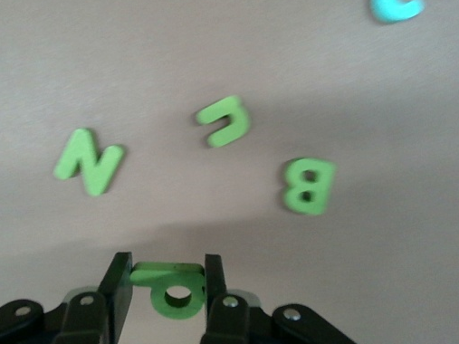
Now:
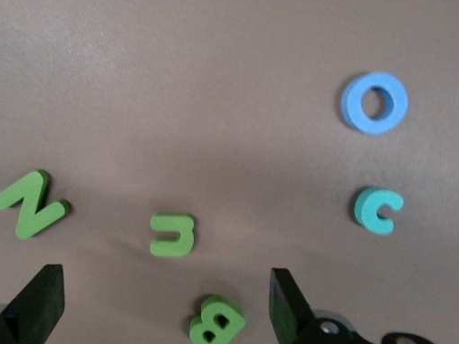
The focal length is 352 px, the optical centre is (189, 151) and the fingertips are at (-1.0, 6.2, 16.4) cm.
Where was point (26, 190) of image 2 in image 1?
[78, 149]
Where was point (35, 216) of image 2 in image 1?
[98, 168]
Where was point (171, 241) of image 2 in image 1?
[227, 125]
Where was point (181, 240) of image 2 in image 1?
[236, 119]
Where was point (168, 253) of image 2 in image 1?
[230, 138]
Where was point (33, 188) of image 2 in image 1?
[82, 145]
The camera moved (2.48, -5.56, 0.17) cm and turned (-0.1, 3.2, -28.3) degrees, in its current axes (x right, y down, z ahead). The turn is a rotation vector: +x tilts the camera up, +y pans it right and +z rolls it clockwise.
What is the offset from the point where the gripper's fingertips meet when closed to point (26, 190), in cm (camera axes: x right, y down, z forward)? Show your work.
In image 1: (78, 149)
Lens distortion: small
Corrected for the turn = (78, 149) rotated by (0.1, -3.2, 28.3) degrees = (71, 90)
Disparity in y = 90 - 190 = -100 px
Pixels from centre = 90 - 151 = -61 px
Depth = (focal length * move down - pixels from centre * move ahead) / disparity = (352 * (-5.56) - (-61) * 0.17) / (-100) = (-1957.12 - (-10.37)) / (-100) = -1946.75 / (-100) = 19.5 cm
Right of the camera = (x - centre x) * depth / focal length = (26 - 189) * 19.5 / 352 = -9.0 cm
Down from the camera = (y - centre y) * depth / focal length = (190 - 151) * 19.5 / 352 = 2.2 cm
From the fingertips = (right, down, depth) - fingertips = (-9.0, 2.2, 19.5) - (-1.0, 6.2, 16.4) = (-8.0, -4.0, 3.1) cm
Would closing now pinch that exact spot? no
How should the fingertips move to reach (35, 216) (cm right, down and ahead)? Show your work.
In image 1: (98, 168)
Lens distortion: small
Corrected for the turn = (98, 168) rotated by (0.1, -3.2, 28.3) degrees = (81, 117)
Disparity in y = 117 - 216 = -99 px
Pixels from centre = 117 - 151 = -34 px
Depth = (focal length * move down - pixels from centre * move ahead) / disparity = (352 * (-5.56) - (-34) * 0.17) / (-99) = (-1957.12 - (-5.78)) / (-99) = -1951.34 / (-99) = 19.7 cm
Right of the camera = (x - centre x) * depth / focal length = (35 - 189) * 19.7 / 352 = -8.6 cm
Down from the camera = (y - centre y) * depth / focal length = (216 - 151) * 19.7 / 352 = 3.6 cm
From the fingertips = (right, down, depth) - fingertips = (-8.6, 3.6, 19.7) - (-1.0, 6.2, 16.4) = (-7.6, -2.6, 3.3) cm
Would closing now pinch that exact spot? no
